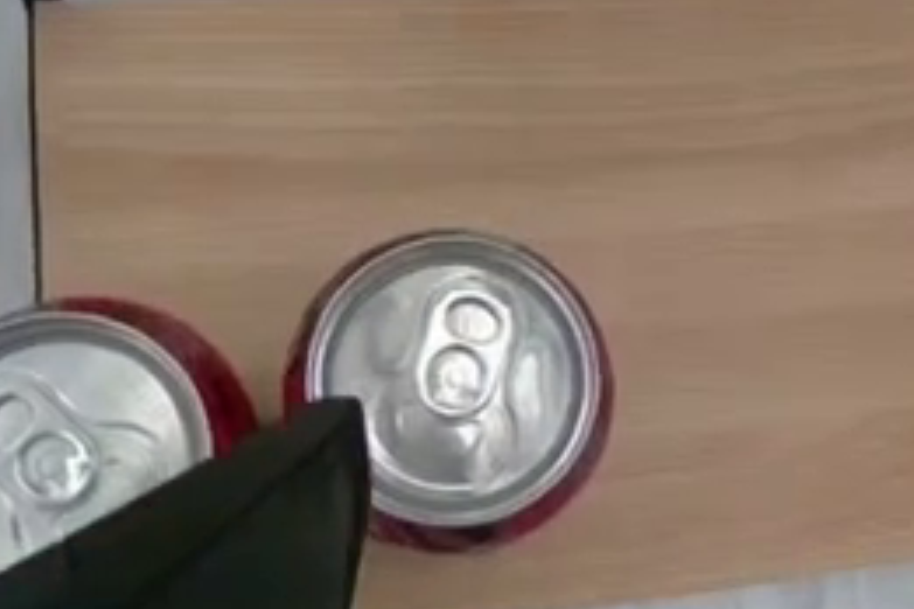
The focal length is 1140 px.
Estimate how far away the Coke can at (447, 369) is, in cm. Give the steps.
True span ≈ 6.0 cm
Opposite edges: (371, 253), (545, 520)
Apparent span = √((545 - 371)² + (520 - 253)²) = 319 px
Distance from the camera = focal length × true span / apparent span = 1140 × 6.0 / 319 = 21.4 cm
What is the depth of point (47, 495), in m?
0.196
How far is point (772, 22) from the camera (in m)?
0.373
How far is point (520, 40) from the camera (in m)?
0.357
